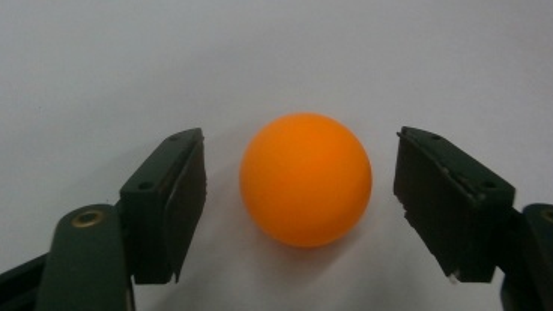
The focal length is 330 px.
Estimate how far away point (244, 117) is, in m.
0.14
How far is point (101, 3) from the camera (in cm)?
16.1
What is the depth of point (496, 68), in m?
0.18
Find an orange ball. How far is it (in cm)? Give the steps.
Position in the image: (305, 179)
Edge pixels: (258, 132), (352, 227)
Size in the image = √((352 - 258)² + (227 - 132)²) = 134 px
Real size ≈ 3.8 cm
Distance = focal length × real size / size in the image = 330 × 3.8 / 134 = 9.4 cm
